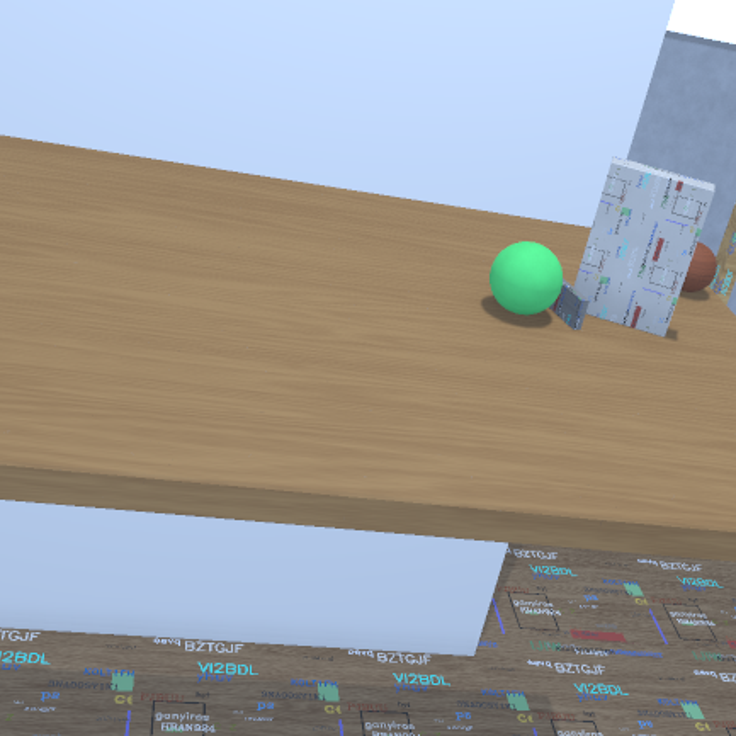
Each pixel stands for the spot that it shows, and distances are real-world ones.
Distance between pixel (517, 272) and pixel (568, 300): 3 inches
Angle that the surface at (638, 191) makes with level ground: 90°
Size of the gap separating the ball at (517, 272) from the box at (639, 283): 1 inch
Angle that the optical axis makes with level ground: 27°
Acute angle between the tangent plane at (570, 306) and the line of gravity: 0°
